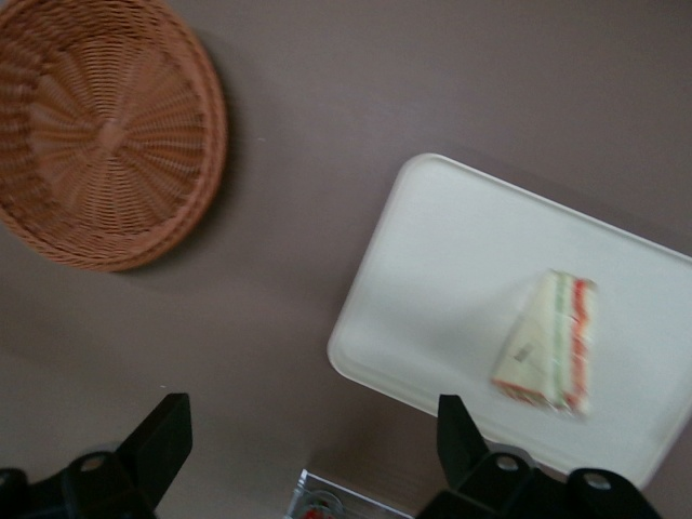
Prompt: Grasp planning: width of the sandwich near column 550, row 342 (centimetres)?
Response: about 8.3 centimetres

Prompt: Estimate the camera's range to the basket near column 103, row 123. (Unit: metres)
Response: about 0.467 metres

